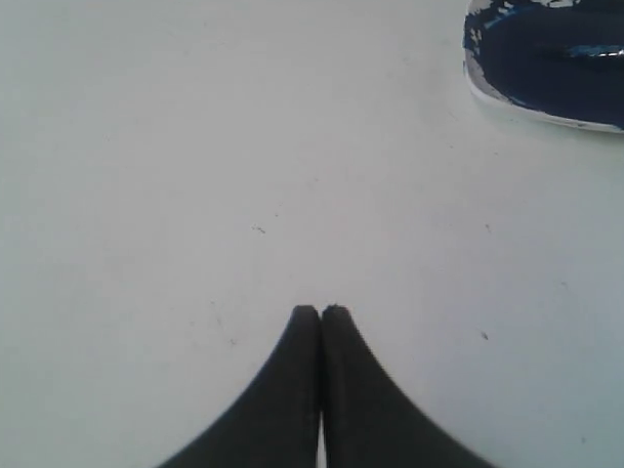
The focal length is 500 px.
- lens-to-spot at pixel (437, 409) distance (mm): 232
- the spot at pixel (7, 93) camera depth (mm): 426
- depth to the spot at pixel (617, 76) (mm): 385
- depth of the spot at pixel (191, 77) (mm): 421
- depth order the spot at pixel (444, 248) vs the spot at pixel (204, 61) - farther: spot at pixel (204, 61)
